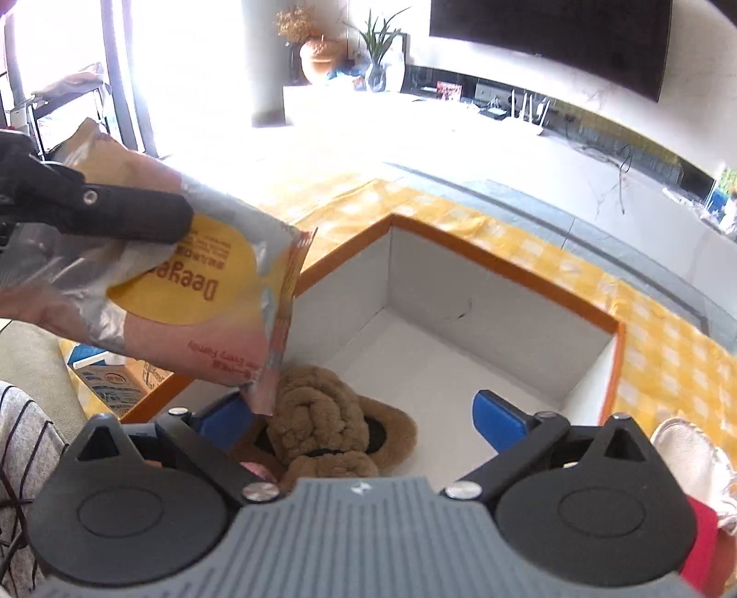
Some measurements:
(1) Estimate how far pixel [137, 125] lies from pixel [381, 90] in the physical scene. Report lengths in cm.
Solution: 159.3 cm
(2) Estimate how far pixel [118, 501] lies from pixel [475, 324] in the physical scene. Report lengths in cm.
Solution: 29.1 cm
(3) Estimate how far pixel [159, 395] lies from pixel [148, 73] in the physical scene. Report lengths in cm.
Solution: 243.7 cm
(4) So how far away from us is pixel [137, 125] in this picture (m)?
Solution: 1.664 m
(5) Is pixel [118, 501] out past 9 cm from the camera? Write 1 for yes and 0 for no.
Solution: 0
